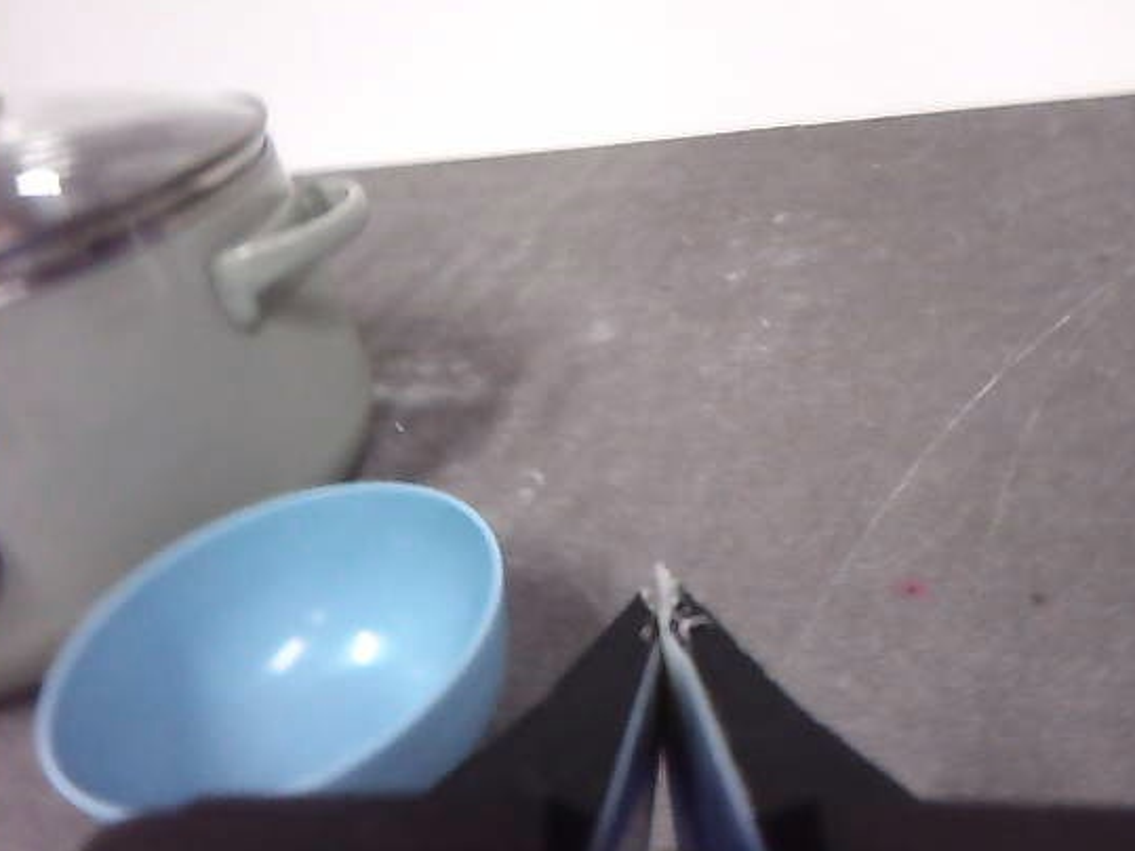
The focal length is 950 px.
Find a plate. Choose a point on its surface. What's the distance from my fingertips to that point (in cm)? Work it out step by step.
Where the fingertips would meet: pixel (664, 614), depth ≈ 13.4 cm
Plate: pixel (283, 643), depth ≈ 29.8 cm
Forward = object depth - fingertip depth = 29.8 - 13.4 = 16.4 cm
Right of the fingertips ≈ -11.9 cm
Down from the fingertips ≈ 4.1 cm
Total distance = sqrt(forward^2 + right^2 + down^2) = sqrt(16.4^2 + (-11.9)^2 + 4.1^2) = 20.7 cm
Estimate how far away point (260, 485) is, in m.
0.330
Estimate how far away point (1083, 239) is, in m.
0.497
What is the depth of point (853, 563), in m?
0.320
